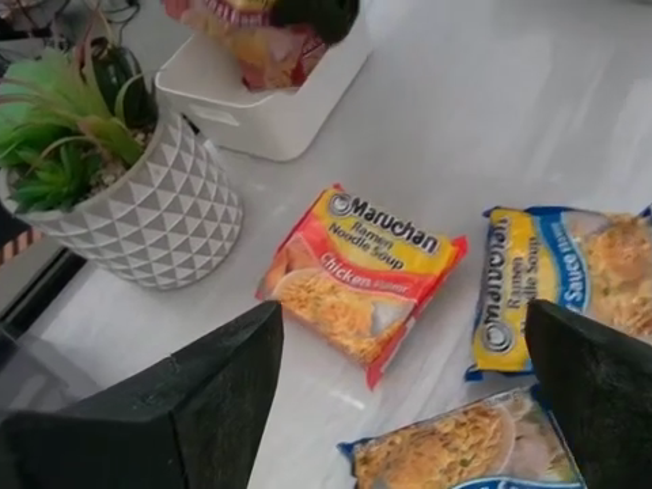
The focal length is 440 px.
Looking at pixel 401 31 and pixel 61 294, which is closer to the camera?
pixel 61 294

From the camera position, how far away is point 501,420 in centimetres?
23.9

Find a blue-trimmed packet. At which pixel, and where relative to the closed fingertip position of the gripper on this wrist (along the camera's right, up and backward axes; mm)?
(463,448), offset (56, -94, -130)

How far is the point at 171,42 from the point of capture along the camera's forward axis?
2.264 metres

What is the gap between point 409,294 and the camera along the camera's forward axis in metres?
0.296

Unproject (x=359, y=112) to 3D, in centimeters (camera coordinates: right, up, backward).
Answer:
(3.5, 13.4, -44.4)

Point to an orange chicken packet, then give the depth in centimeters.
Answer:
(361, 279), 31.4 centimeters

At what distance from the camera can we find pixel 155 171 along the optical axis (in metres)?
0.308

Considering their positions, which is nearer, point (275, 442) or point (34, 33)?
point (275, 442)

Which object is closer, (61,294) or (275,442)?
(275,442)

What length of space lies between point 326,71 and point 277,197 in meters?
0.128

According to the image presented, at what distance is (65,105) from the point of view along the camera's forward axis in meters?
0.284

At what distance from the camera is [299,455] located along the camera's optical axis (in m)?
0.296

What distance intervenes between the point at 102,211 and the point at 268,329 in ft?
0.818

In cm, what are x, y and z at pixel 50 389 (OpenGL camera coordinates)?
(-22.1, -11.7, -37.5)

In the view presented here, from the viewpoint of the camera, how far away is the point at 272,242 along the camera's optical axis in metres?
0.394

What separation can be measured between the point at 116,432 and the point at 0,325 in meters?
0.426

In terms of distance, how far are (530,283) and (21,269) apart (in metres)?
1.889

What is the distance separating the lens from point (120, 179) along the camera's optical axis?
0.970ft
